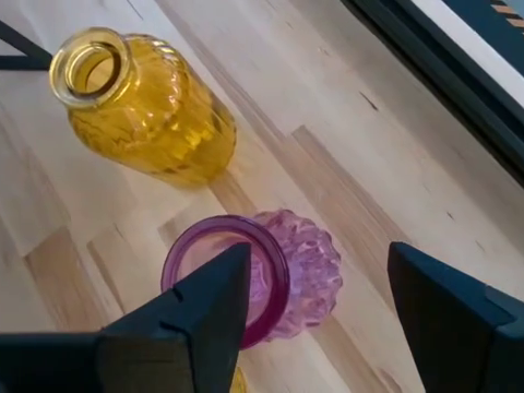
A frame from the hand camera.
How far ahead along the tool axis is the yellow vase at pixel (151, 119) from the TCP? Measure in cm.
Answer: Roughly 5.5 centimetres
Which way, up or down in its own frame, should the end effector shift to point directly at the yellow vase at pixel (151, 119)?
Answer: Up
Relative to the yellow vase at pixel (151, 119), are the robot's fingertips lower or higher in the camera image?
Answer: Lower
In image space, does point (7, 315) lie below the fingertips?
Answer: Yes
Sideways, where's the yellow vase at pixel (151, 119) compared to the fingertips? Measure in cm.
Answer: Left 6.8 centimetres
